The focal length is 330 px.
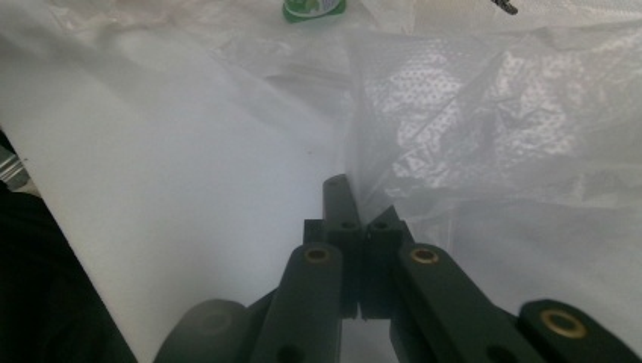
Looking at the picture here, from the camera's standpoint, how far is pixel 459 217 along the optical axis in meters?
0.112

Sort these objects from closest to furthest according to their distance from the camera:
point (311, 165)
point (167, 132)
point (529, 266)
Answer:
point (529, 266)
point (311, 165)
point (167, 132)

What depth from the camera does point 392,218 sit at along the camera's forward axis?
8.3 centimetres

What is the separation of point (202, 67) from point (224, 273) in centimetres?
12.8

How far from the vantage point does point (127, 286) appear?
15.0 centimetres

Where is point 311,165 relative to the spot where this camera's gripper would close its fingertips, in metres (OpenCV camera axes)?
(-0.013, -0.014, 0.038)

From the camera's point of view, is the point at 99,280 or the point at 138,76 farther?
the point at 138,76

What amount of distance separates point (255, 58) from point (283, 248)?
0.382ft

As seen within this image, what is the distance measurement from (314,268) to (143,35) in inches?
9.57

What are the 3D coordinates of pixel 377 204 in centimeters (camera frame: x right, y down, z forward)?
(1.9, 0.8, 10.7)

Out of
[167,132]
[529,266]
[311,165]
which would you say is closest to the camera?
[529,266]

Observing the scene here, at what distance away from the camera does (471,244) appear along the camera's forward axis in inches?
4.24

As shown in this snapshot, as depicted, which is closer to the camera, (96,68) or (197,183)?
(197,183)

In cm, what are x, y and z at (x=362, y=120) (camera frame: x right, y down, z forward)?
(1.8, -2.6, 14.3)

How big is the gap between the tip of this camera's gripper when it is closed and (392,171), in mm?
22

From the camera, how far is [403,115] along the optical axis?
0.457ft

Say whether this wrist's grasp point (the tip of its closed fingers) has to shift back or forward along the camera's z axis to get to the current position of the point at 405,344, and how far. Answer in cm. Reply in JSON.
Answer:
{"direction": "back", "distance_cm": 4.6}

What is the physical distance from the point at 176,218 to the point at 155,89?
0.308 feet

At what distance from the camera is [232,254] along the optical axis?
0.447 ft

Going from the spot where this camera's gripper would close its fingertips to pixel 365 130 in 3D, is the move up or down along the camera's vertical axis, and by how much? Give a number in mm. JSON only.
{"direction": "up", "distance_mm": 28}

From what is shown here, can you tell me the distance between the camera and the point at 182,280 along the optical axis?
147mm

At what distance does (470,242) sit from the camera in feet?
0.355

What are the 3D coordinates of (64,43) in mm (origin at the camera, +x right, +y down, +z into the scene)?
(-195, -105, 248)

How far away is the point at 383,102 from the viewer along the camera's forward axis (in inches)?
5.76

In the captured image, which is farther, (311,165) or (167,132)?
(167,132)

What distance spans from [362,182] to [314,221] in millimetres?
39

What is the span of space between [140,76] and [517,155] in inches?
8.73
